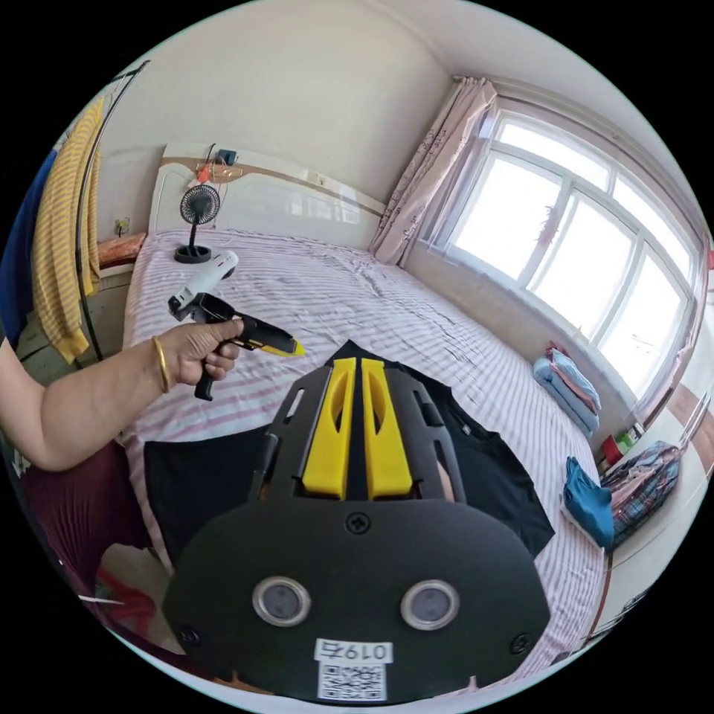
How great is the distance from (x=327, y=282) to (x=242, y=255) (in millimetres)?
508

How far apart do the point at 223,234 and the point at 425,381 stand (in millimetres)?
1508

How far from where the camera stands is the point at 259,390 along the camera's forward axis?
431 mm

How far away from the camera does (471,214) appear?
1862mm

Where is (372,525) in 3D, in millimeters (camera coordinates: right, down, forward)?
(3, 42, 44)

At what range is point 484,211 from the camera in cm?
175.1

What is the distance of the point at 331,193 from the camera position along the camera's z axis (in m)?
1.496

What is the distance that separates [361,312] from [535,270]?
6.771ft

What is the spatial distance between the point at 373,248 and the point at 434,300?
998 millimetres

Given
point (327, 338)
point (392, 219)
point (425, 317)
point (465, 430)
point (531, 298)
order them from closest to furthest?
point (465, 430), point (327, 338), point (425, 317), point (531, 298), point (392, 219)

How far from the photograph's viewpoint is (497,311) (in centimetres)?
173.2

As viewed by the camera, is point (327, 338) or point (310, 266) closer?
point (327, 338)

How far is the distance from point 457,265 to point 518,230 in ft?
2.824

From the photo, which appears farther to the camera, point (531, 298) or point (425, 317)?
point (531, 298)

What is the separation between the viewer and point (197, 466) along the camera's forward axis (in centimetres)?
24.9

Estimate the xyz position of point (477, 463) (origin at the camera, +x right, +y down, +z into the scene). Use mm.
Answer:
(316, 273, 474)

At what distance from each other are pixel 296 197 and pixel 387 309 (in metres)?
1.244

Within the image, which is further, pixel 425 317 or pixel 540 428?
pixel 425 317

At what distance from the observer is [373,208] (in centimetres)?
189.2

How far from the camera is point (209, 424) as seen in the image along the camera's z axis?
32.0cm

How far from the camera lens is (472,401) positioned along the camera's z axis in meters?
0.699

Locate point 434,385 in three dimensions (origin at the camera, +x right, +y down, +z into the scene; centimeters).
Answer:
(24.1, 7.4, 64.6)

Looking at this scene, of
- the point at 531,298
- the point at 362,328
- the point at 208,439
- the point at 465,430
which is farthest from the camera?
the point at 531,298
